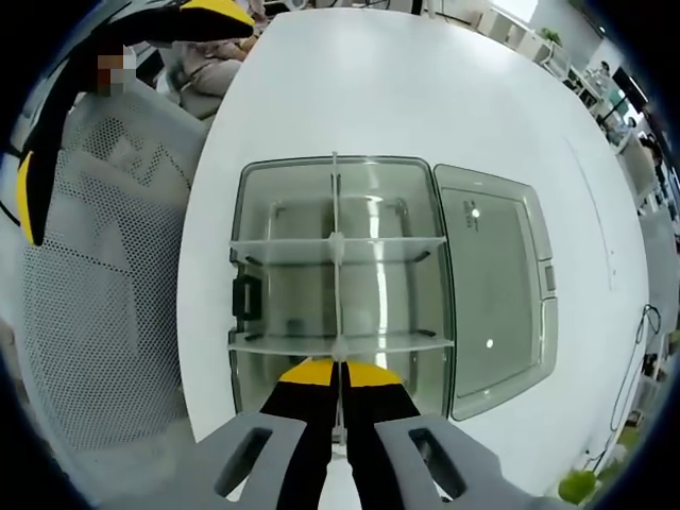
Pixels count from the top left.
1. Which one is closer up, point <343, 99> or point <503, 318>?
Point <503, 318>.
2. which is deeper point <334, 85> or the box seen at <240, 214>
Point <334, 85>.
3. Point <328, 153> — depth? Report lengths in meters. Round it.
0.18 metres.
